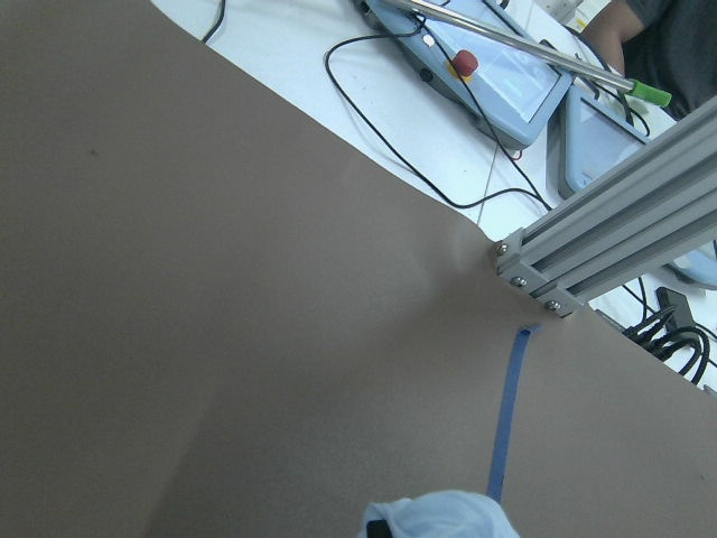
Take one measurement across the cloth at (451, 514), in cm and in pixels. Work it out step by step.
Real span ≈ 4.9 cm
Opposite edges: (364, 514), (504, 514)
Span in the image = 504 - 364 = 140 px
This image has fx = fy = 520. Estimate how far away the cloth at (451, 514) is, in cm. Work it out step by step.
Depth = focal length × real span / span in the image = 520 × 4.9 / 140 = 18.2 cm
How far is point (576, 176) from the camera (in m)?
0.64
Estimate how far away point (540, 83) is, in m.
0.69
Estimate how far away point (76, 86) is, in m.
0.28
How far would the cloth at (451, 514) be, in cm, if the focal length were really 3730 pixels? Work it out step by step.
Depth = focal length × real span / span in the image = 3730 × 4.9 / 140 = 130.6 cm
